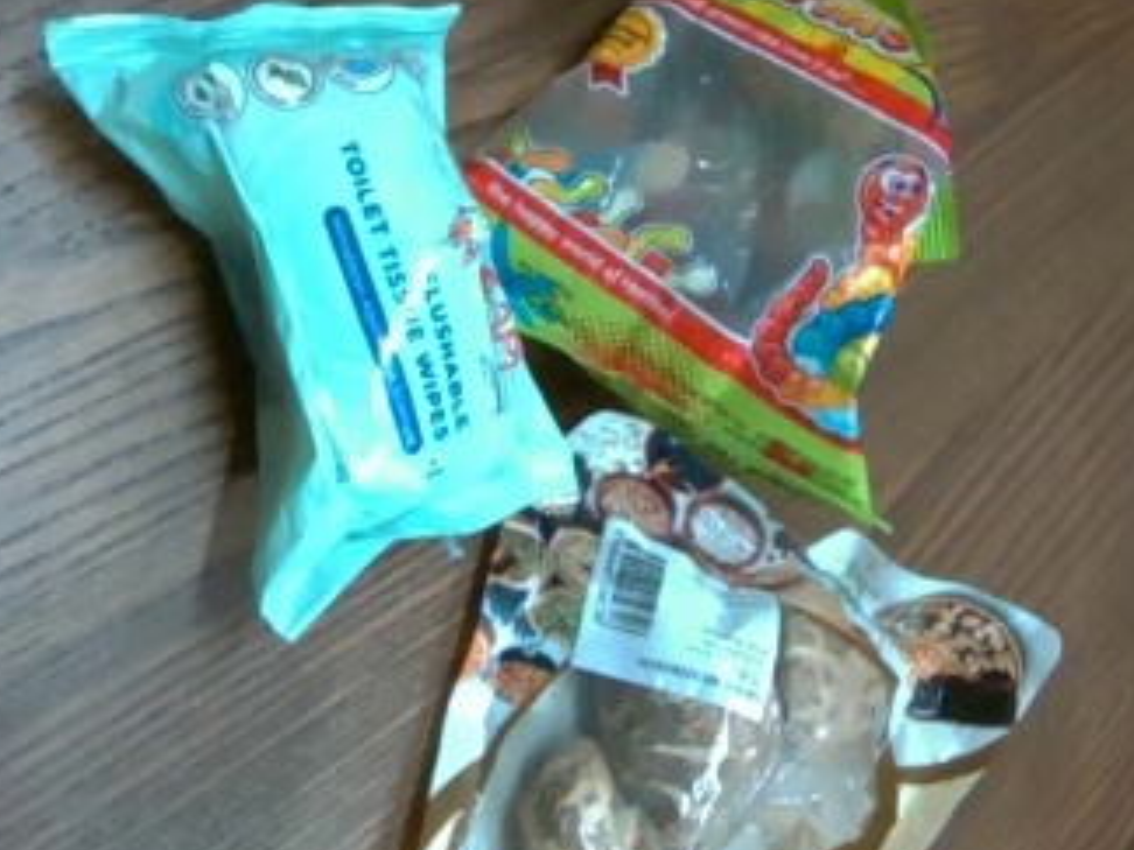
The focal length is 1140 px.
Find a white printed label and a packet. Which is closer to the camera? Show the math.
White printed label: pixel (680, 631), depth ≈ 27.2 cm
Packet: pixel (267, 106), depth ≈ 21.5 cm
Comparison: 21.5 < 27.2
Closer to the camera: packet
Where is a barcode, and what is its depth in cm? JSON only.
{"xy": [635, 578], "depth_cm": 27.7}
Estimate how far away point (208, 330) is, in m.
0.248
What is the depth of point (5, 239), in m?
0.227
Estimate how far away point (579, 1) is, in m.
0.309
